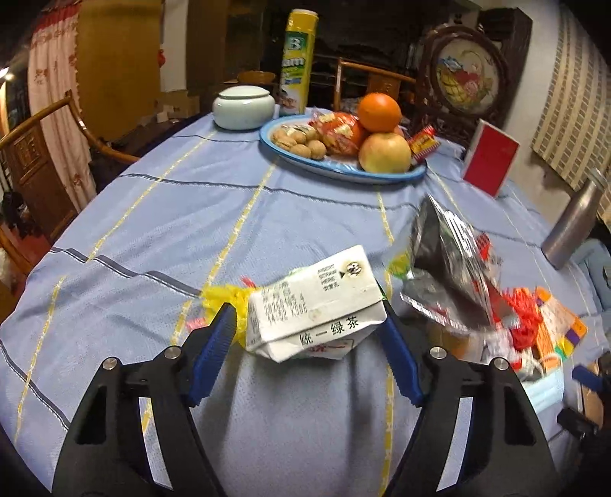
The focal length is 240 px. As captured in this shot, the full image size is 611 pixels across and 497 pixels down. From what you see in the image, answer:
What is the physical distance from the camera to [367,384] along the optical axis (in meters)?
0.136

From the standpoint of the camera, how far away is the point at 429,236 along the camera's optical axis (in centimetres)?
12.0

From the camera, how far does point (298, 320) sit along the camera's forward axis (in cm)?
10.1

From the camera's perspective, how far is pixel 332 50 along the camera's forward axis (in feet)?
10.986

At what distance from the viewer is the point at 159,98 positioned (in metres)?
1.572

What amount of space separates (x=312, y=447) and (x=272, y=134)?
0.420 m

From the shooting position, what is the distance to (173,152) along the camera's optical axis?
1.130ft

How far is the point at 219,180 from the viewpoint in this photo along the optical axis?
0.961 ft

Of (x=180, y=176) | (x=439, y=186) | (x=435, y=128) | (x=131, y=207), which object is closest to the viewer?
(x=131, y=207)

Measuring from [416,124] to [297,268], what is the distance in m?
0.461

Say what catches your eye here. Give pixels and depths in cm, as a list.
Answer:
- blue striped table [191,214]: 23.6 cm
- flattened green tea carton [311,306]: 10.2 cm

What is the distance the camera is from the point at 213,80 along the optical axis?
163.0 cm

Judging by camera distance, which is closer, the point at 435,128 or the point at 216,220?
the point at 216,220

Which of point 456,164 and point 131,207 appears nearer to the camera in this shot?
point 131,207

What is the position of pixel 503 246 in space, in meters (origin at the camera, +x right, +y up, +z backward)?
(0.303, -0.003, -0.268)

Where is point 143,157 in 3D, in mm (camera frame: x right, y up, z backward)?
(-291, 155, -323)

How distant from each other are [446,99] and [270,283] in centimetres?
54.1

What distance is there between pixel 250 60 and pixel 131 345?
126.87 inches
